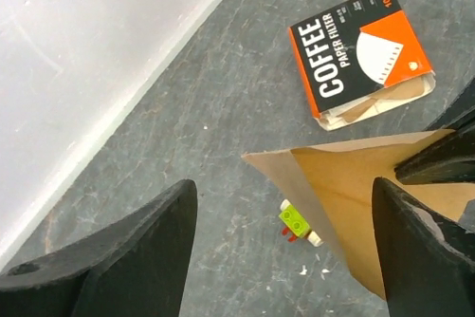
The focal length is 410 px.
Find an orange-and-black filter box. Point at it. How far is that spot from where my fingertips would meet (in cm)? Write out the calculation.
Where the fingertips would meet: pixel (282, 187), depth ≈ 14.9 cm
Orange-and-black filter box: pixel (363, 64), depth ≈ 46.4 cm
Forward = object depth - fingertip depth = 46.4 - 14.9 = 31.5 cm
Right of the fingertips ≈ 8.7 cm
Down from the fingertips ≈ -10.0 cm
Distance = √(forward² + right² + down²) = √(31.5² + 8.7² + (-10.0)²) = 34.2 cm
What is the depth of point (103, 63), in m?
0.571
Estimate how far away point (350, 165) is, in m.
0.166
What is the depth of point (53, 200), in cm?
60.0
